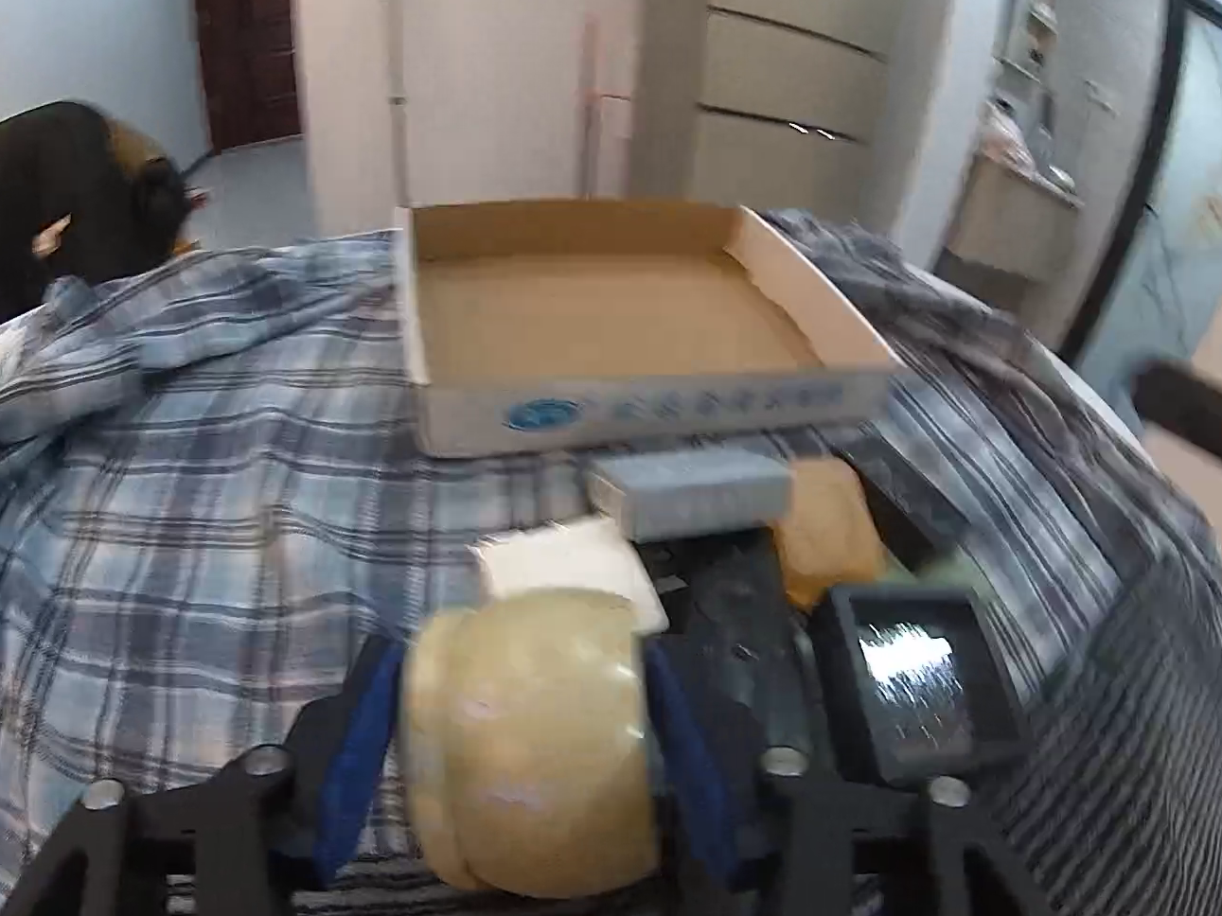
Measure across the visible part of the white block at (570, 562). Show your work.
Actual span ~ 5.8 cm
Edge pixels: (481, 541), (651, 582)
Span in pixels = sqrt((651 - 481)**2 + (582 - 541)**2) = 175 px
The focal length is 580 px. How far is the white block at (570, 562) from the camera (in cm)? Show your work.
Distance = focal length * actual span / span in pixels = 580 * 5.8 / 175 = 19.2 cm
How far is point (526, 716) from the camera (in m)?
0.094
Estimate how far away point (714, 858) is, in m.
0.066
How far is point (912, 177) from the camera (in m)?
1.230
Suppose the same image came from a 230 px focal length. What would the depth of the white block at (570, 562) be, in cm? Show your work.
Distance = focal length * actual span / span in pixels = 230 * 5.8 / 175 = 7.6 cm
